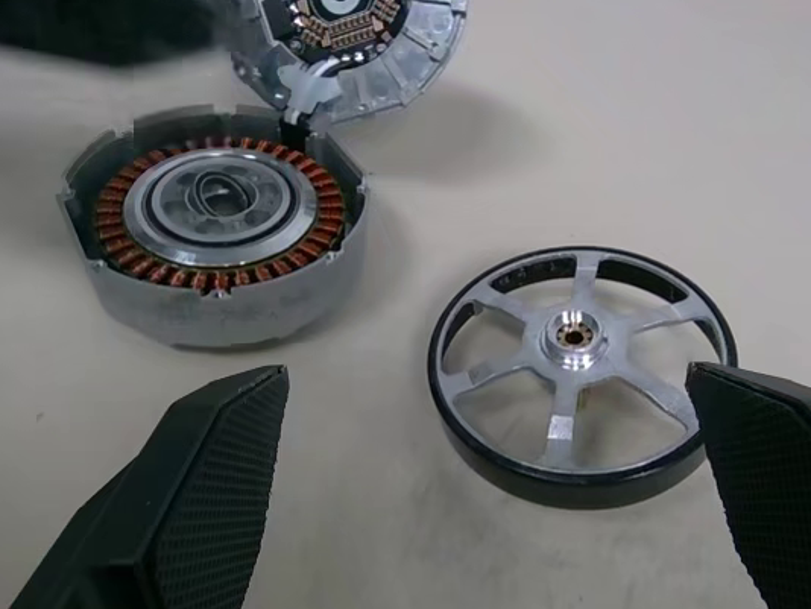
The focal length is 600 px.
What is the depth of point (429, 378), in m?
0.170
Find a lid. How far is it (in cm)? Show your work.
Location: (350, 34)
Endpoints: (240, 41), (457, 41)
Size in the image = 457 - 240 = 217 px
Real size ≈ 7.8 cm
Depth = focal length * real size / size in the image = 600 * 7.8 / 217 = 21.6 cm
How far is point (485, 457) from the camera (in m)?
0.153
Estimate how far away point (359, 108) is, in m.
0.209
